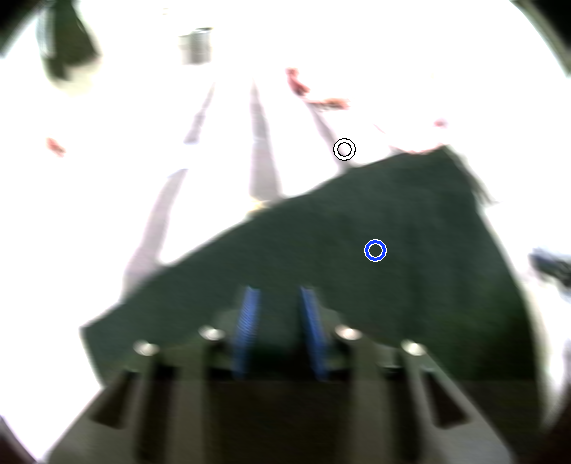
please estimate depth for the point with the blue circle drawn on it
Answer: It's 16.4 cm away.
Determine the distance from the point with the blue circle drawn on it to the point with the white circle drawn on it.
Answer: I get 17.0 cm.
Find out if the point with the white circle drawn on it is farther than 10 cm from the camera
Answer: yes
